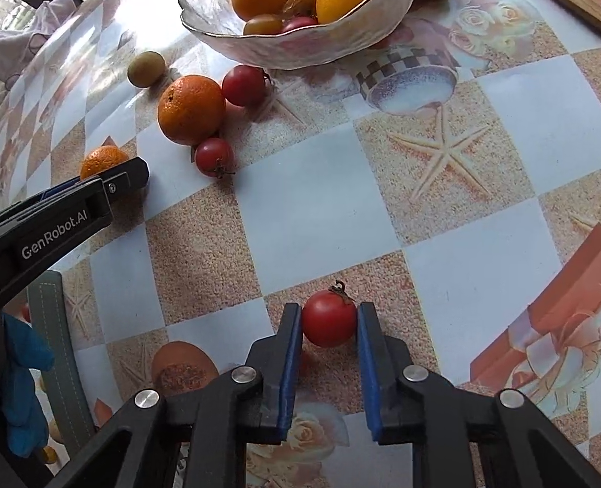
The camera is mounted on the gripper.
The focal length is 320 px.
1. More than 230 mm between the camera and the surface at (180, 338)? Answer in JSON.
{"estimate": false}
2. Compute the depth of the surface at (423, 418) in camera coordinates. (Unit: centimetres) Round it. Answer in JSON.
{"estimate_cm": 6}
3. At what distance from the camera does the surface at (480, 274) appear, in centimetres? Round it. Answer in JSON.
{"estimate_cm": 12}
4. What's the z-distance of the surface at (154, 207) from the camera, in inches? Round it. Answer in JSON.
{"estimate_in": 7}
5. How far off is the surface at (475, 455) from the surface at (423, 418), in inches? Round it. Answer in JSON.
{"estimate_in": 4}
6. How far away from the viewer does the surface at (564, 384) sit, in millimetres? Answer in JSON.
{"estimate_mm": 96}
